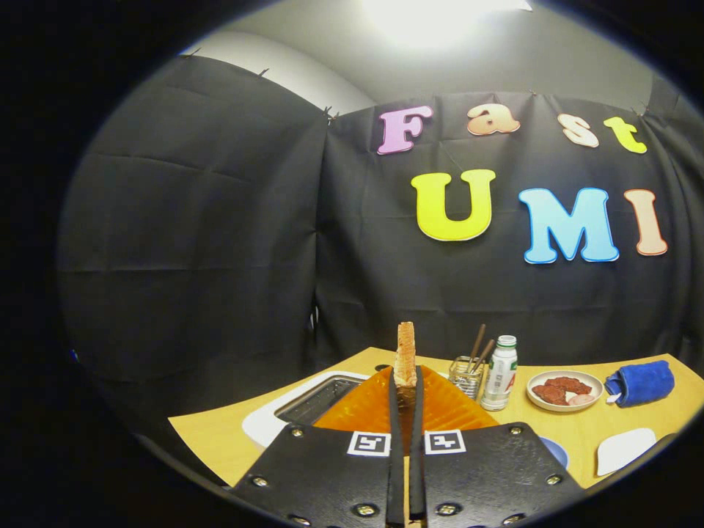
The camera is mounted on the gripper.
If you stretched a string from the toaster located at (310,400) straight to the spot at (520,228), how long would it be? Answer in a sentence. The distance from the toaster located at (310,400) to the spot at (520,228) is 79 cm.
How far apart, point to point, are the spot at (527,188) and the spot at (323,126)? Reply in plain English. Straight-line distance, the spot at (527,188) to the spot at (323,126): 102 cm.
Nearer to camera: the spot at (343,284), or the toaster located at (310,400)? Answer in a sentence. For the spot at (343,284) versus the toaster located at (310,400), closer to the camera is the toaster located at (310,400).
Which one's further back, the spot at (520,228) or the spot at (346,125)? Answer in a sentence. Of the spot at (520,228) and the spot at (346,125), the one with the larger depth is the spot at (346,125).
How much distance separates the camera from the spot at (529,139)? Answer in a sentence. From where the picture was taken, the spot at (529,139) is about 59 cm away.
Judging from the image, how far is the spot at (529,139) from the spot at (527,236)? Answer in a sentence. Taking depth into account, the spot at (529,139) and the spot at (527,236) are 47 cm apart.
